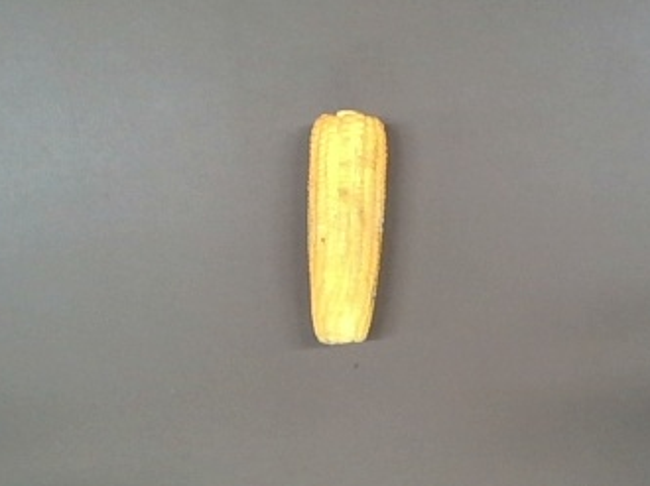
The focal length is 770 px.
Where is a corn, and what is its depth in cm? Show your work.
Pixel: (349, 140)
Edge pixels: (340, 344), (350, 112)
Size in pixels = sqrt((350 - 340)**2 + (344 - 112)**2) = 232 px
Actual size ~ 15.3 cm
Depth = focal length * actual size / size in pixels = 770 * 15.3 / 232 = 50.8 cm
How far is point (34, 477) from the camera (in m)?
0.56
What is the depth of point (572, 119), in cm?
53.9
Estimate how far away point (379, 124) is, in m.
0.50
